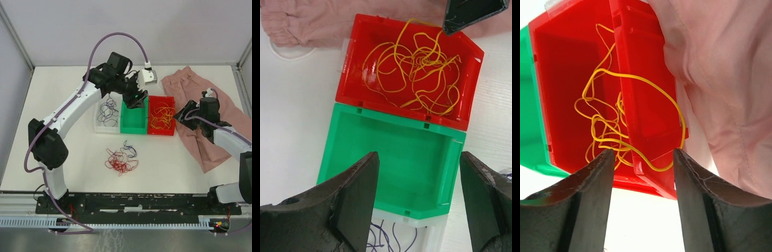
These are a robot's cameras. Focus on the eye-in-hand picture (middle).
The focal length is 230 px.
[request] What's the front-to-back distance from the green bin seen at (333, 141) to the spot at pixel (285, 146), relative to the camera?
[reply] 102 mm
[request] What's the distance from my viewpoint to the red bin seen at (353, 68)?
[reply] 312 mm
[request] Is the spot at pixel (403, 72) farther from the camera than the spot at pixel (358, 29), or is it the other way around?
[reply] the spot at pixel (403, 72)
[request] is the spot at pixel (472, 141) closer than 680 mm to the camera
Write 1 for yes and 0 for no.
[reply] 1
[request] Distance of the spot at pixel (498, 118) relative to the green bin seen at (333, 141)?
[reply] 246 mm
